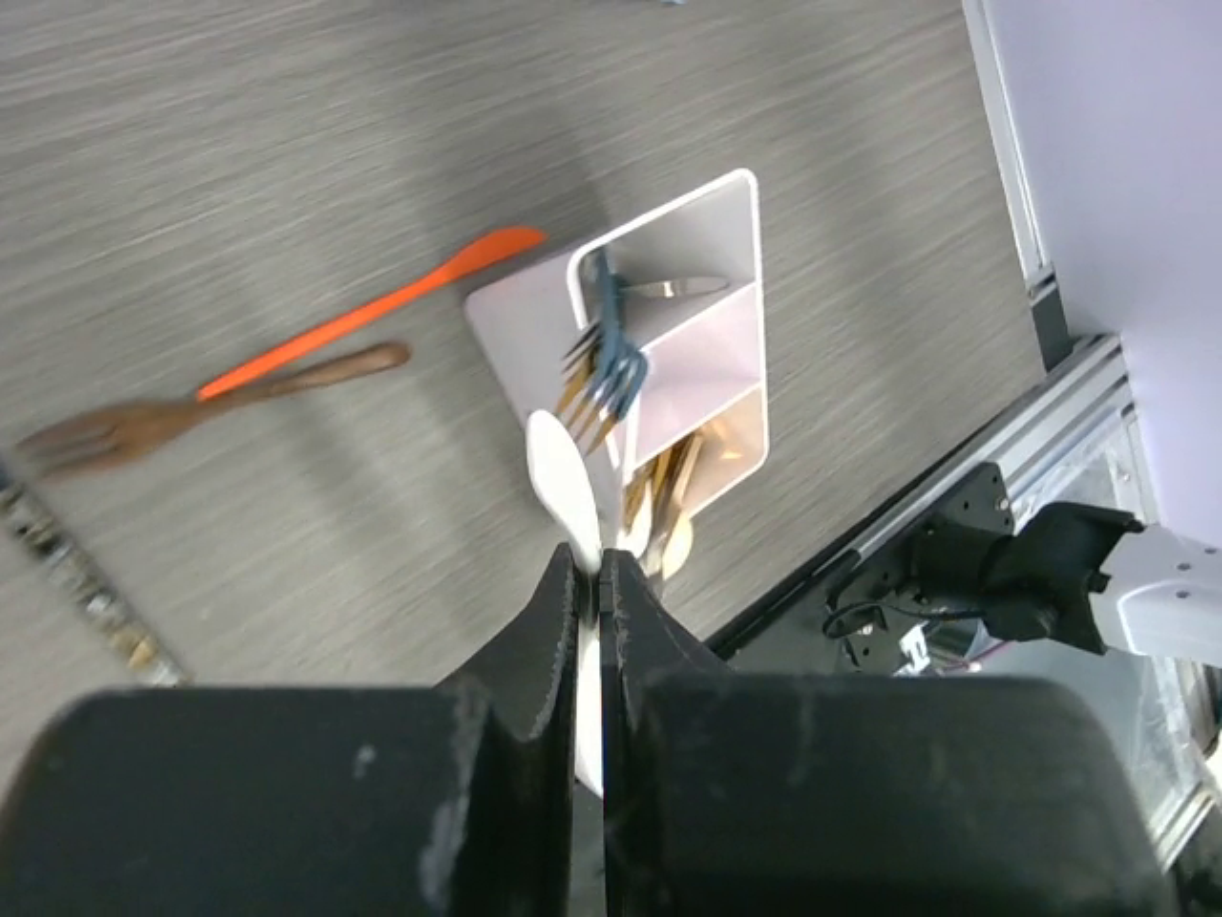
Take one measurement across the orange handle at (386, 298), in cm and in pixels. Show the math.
Physical size: about 18.1 cm
Edge pixels: (201, 388), (533, 229)
Size in pixels = sqrt((533 - 201)^2 + (388 - 229)^2) = 368 px
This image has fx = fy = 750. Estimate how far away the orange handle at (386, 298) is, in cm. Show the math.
Distance from the camera = focal length * physical size / size in pixels = 750 * 18.1 / 368 = 36.9 cm
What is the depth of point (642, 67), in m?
0.424
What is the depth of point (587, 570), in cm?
12.5
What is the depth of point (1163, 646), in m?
0.411
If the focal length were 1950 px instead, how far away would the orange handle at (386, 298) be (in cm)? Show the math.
Distance from the camera = focal length * physical size / size in pixels = 1950 * 18.1 / 368 = 95.9 cm
